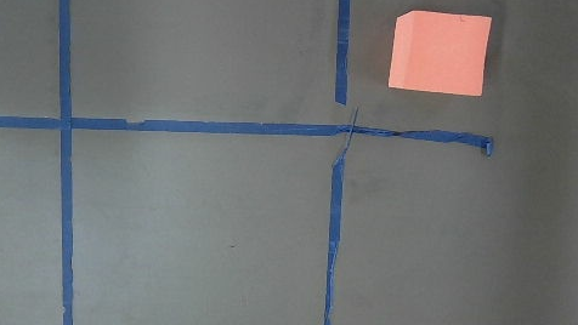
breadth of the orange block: 7.4 centimetres
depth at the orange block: 42.3 centimetres
